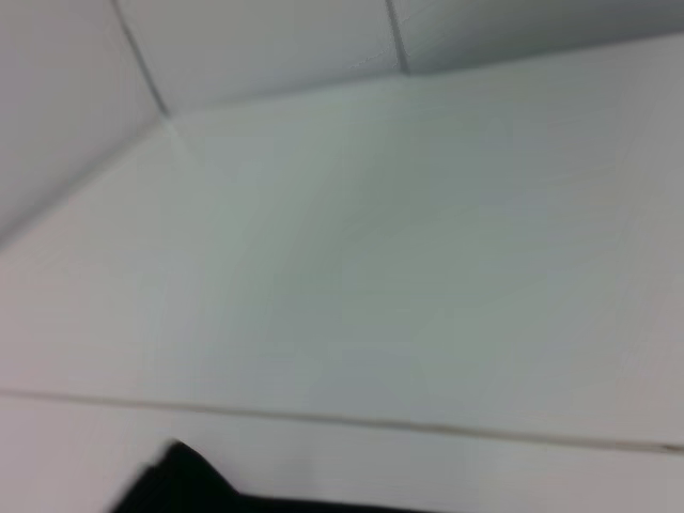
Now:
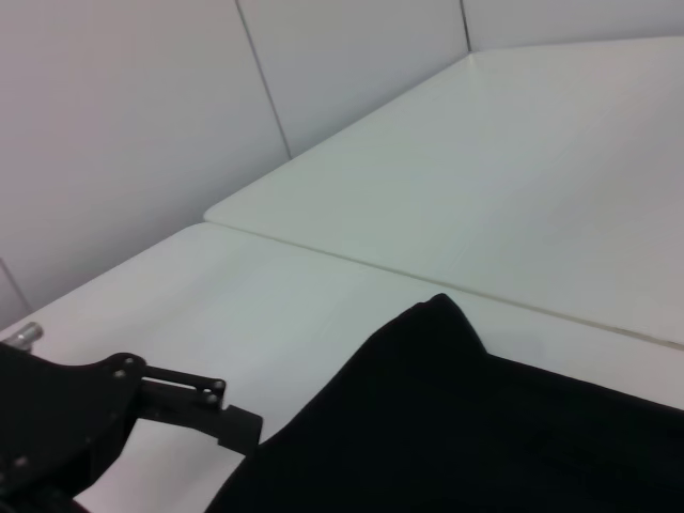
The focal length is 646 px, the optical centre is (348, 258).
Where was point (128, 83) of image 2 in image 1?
out of view
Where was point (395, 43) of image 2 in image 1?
[78, 117]
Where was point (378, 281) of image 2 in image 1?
[98, 421]
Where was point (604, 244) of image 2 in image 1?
[344, 315]
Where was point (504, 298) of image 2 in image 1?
[254, 408]
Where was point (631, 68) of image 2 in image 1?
[328, 119]
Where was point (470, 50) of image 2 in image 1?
[165, 114]
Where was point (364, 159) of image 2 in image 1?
[63, 258]
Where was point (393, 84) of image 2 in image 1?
[86, 162]
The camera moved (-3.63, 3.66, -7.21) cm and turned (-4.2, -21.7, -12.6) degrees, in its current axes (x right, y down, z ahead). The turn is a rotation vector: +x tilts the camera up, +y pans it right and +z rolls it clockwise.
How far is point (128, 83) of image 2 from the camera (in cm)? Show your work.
Match in image 1: out of view, so can't triangulate
Depth ≈ 80.0 cm
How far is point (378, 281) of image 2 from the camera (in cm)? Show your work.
Match in image 1: (98, 421)
Lens distortion: small
Corrected for the turn = (98, 421) rotated by (4.2, 21.7, 12.6) degrees = (332, 334)
Parallax in y = 334 − 281 = 53 px
Pixels from centre = 334 − 258 = 76 px
Depth = (focal length × move down − pixels from centre × move ahead) ÷ parallax = (646 × 3.66 − 76 × (-7.21)) ÷ 53 = (2364.36 − (-547.96)) ÷ 53 = 2912.32 ÷ 53 = 54.9 cm
